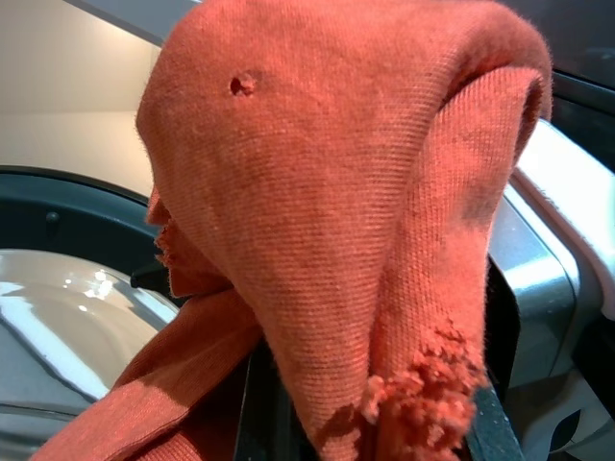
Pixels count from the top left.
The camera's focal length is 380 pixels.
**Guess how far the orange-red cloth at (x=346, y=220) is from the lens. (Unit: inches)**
around 2 inches

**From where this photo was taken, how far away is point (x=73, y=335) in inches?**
around 12 inches

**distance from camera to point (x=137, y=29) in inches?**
around 13 inches

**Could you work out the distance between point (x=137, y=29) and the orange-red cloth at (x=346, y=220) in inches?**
around 14 inches

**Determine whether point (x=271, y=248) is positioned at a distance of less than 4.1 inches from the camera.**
yes

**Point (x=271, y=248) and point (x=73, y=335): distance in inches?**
around 12 inches

